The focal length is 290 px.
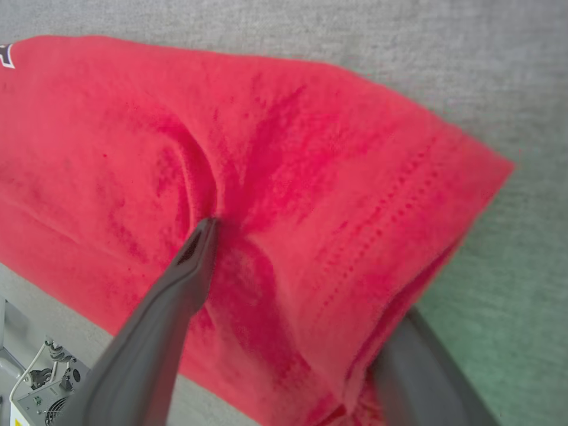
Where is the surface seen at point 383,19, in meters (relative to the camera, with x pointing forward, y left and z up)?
(0.076, -0.026, 0.051)

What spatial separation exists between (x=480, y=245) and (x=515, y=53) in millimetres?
46

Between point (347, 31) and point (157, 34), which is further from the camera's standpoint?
point (157, 34)

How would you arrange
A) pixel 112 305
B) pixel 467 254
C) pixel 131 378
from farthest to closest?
pixel 112 305 → pixel 467 254 → pixel 131 378

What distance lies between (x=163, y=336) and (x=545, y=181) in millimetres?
94

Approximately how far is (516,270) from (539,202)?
17 mm

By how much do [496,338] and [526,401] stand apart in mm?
18

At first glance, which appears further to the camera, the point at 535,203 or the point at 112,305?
the point at 112,305

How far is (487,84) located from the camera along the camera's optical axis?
69mm

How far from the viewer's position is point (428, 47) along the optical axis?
0.236 feet

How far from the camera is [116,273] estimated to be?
0.476 ft

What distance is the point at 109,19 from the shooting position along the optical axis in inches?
4.74

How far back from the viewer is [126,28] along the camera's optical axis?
116mm

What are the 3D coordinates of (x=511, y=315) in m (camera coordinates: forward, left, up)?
(0.075, -0.058, -0.026)

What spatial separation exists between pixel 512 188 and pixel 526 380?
51 millimetres

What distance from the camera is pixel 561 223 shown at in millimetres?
66

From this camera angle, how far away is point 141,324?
6.5 cm

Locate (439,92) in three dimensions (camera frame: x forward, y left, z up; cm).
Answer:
(7.2, -3.9, 3.0)

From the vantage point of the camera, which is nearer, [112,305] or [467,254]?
[467,254]

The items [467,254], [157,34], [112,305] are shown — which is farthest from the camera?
[112,305]

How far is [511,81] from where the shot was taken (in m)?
0.066

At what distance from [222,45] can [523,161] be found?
94 millimetres

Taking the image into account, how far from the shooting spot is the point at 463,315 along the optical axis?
0.080 meters
